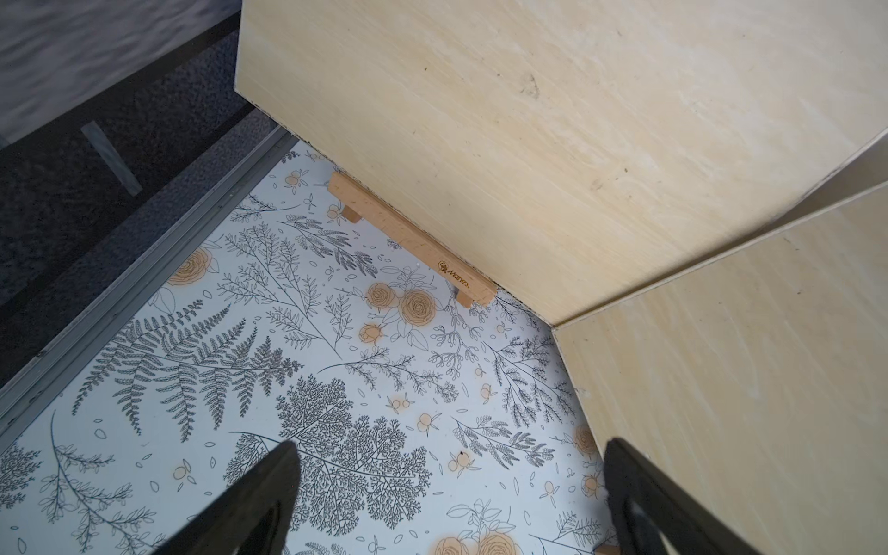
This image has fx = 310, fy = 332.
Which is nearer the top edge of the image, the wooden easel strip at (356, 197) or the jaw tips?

The wooden easel strip at (356, 197) is closer to the top edge than the jaw tips.

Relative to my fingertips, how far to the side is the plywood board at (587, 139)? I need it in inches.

From here, 4.1 inches to the right.

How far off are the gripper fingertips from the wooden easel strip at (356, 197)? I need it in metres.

The gap is 0.255 metres.

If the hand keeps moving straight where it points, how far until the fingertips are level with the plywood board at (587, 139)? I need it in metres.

Approximately 0.192 metres.

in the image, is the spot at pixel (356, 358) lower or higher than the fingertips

The spot at pixel (356, 358) is higher in the image.

